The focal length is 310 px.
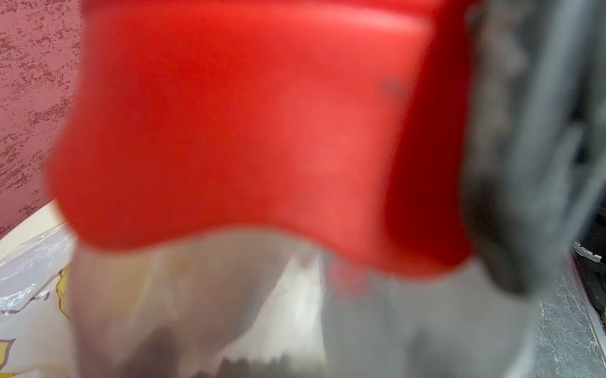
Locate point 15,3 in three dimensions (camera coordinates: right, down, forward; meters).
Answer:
(-0.408, -0.247, 0.407)

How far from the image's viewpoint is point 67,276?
0.262 metres

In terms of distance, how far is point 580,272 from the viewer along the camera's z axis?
465mm

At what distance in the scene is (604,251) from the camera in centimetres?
44.9

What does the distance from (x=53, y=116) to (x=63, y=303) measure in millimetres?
356

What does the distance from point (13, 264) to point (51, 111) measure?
13.48 inches

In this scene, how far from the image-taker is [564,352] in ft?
1.338

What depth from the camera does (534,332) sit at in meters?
0.417

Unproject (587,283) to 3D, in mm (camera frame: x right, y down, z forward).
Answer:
(382, 116, 449)

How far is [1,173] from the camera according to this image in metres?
0.420

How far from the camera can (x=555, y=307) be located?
44.6 centimetres

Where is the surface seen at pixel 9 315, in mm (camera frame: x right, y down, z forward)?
(-200, 80, 215)

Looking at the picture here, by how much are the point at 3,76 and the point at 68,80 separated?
0.086 metres

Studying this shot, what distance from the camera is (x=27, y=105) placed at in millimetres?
437

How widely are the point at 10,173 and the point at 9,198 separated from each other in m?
0.033

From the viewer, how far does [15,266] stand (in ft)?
0.750
